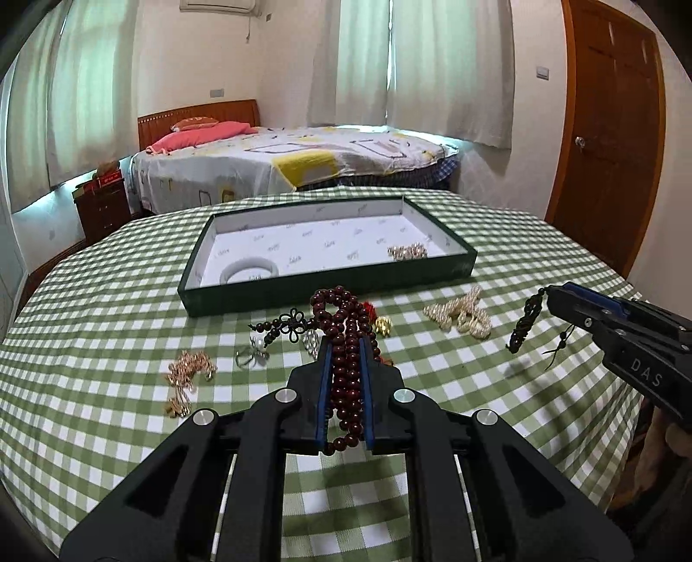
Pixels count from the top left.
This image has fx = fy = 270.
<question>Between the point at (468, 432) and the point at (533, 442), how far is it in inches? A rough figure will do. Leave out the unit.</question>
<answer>6</answer>
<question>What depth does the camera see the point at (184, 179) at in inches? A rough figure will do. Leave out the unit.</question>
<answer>36</answer>
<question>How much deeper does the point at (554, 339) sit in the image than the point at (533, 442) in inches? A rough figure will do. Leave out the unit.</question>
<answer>3</answer>
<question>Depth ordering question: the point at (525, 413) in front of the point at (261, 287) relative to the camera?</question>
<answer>yes</answer>
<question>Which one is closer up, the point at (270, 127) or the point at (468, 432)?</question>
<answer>point at (468, 432)</answer>
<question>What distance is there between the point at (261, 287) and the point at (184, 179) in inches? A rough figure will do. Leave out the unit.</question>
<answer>39</answer>
